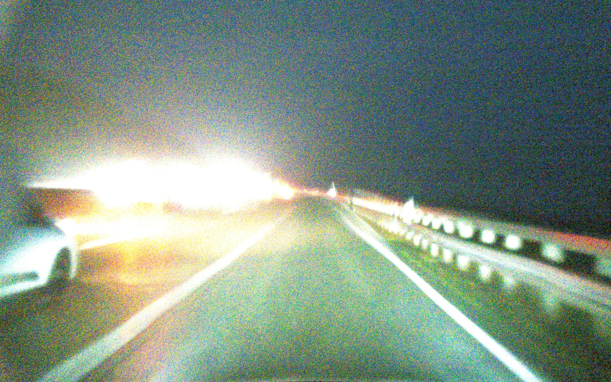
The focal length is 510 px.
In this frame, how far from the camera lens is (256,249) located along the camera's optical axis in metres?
12.8

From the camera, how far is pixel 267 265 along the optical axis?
1034 cm

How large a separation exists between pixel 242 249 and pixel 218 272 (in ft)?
11.5

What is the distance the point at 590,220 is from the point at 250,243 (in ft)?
50.5

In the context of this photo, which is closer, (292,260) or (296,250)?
(292,260)

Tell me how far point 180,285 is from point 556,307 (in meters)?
5.83

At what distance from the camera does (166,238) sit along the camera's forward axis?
614 inches

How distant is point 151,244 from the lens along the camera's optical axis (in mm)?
13581

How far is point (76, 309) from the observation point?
6.33 meters

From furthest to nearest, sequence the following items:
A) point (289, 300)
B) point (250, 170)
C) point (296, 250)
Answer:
point (250, 170)
point (296, 250)
point (289, 300)

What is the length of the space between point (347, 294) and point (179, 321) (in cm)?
269

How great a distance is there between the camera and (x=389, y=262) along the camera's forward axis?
1132 cm

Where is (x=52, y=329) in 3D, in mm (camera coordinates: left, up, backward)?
(2762, -1445, -5513)

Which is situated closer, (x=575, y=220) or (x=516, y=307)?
(x=516, y=307)

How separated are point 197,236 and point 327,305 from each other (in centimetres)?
952

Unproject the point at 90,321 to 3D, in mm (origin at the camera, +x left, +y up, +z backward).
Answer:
(2486, -1435, -5798)

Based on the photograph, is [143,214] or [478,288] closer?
[478,288]

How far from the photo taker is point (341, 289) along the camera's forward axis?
26.3 feet

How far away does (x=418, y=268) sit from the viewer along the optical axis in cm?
1051

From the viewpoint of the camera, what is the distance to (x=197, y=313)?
625 centimetres

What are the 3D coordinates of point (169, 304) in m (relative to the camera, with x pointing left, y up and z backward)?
(1.83, -1.45, -6.70)

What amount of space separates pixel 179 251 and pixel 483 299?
746 centimetres

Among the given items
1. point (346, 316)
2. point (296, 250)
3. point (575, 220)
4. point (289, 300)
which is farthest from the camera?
point (575, 220)
